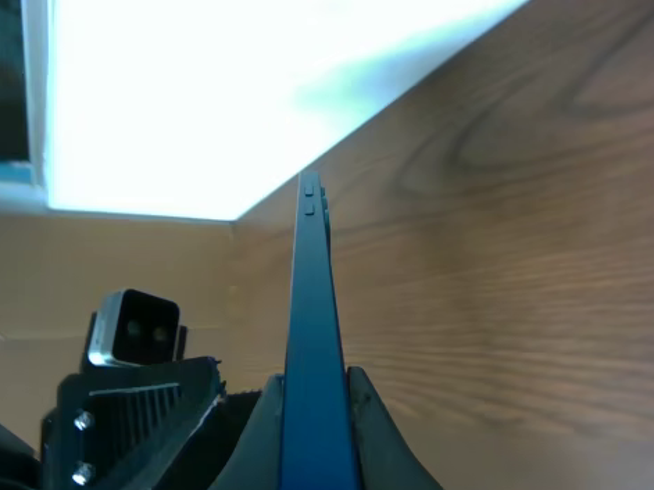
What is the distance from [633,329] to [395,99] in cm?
33.5

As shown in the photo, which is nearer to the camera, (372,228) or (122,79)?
(122,79)

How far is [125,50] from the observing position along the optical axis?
0.421 m

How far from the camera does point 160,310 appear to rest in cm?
26.0

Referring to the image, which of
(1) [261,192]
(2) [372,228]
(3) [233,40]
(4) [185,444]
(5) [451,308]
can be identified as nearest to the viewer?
(4) [185,444]

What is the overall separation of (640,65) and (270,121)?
0.375 m

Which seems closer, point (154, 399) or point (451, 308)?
point (154, 399)

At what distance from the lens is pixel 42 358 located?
754 millimetres

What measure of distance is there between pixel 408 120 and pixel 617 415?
0.337 metres

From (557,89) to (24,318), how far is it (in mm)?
854

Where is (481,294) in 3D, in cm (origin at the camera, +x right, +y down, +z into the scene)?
(14.0, 4.5, 41.8)

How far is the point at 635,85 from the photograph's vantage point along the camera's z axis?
0.318 metres

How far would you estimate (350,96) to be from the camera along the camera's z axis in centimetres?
51.2

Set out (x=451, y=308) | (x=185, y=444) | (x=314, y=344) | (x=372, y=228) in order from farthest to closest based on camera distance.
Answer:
(x=372, y=228) → (x=451, y=308) → (x=185, y=444) → (x=314, y=344)

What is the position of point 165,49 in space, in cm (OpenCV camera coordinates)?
(-15.3, -18.6, 41.7)

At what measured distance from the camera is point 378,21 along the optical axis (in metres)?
0.399

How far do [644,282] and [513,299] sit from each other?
0.100 metres

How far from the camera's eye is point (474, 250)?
0.426 metres

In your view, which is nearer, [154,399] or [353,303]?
[154,399]

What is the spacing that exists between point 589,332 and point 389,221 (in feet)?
0.799

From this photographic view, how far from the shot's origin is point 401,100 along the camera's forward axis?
20.38 inches

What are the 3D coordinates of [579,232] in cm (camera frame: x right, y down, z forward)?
(18.9, -0.9, 34.6)

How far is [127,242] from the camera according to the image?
0.875 metres
